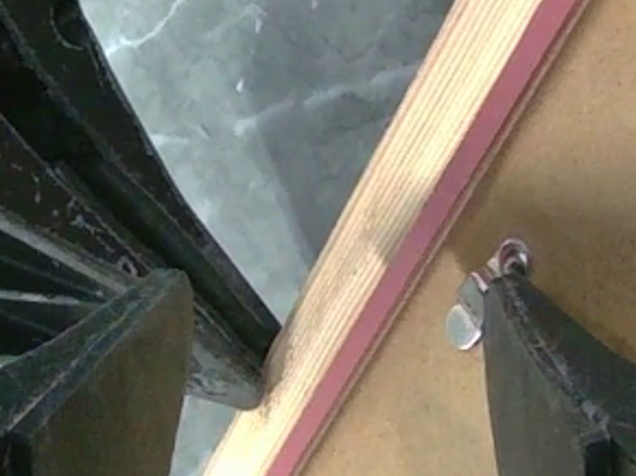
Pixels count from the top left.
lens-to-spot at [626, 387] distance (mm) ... 93
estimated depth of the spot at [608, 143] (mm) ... 138
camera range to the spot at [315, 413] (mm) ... 192
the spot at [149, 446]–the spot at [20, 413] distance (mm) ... 37
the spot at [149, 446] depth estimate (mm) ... 125
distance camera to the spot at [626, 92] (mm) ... 135
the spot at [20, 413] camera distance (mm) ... 89
